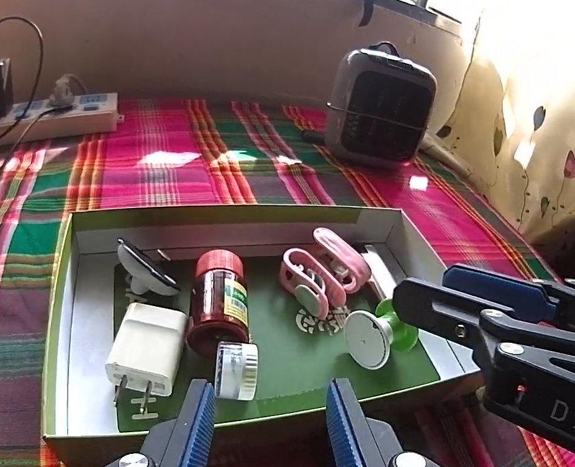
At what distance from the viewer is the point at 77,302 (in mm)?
198

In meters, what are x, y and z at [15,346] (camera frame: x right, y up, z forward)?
(-0.150, -0.057, 0.165)

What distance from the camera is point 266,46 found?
53.1 centimetres

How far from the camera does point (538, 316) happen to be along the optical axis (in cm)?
14.3

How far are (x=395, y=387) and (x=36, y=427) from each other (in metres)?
0.195

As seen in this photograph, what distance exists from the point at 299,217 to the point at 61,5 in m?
0.476

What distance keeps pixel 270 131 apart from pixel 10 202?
0.311m

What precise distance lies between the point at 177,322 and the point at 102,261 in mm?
86

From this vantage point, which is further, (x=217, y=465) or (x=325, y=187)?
(x=325, y=187)

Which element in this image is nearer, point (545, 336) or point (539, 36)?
point (545, 336)

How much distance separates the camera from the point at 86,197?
281 mm

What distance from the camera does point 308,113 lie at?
1.851 feet

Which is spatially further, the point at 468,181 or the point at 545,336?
the point at 468,181

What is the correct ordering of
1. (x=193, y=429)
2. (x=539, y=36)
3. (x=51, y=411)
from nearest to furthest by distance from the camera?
(x=193, y=429) < (x=51, y=411) < (x=539, y=36)

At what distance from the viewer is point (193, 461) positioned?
0.077 m

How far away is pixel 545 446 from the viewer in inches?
7.31

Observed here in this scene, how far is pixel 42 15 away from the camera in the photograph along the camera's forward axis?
1.311 feet

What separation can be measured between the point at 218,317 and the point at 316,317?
77mm

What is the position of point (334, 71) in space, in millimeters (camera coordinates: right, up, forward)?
(77, 264, 578)

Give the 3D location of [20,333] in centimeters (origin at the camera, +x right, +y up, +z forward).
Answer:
(-15.1, -5.1, 17.3)

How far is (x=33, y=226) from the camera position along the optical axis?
241mm

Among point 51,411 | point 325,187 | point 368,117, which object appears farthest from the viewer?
point 368,117

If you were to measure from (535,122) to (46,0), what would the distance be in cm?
76.8
